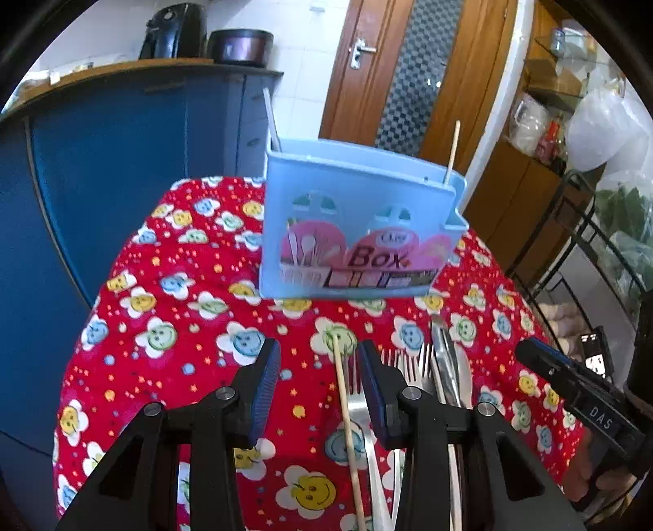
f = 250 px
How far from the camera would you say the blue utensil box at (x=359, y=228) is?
~0.184 m
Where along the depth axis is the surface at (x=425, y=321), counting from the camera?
~0.240 m
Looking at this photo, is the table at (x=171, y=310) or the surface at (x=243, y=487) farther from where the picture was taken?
The table at (x=171, y=310)
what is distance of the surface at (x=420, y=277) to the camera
~0.246 m
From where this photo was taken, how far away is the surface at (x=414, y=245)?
~0.203 m
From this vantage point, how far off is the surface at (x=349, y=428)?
~0.155 m
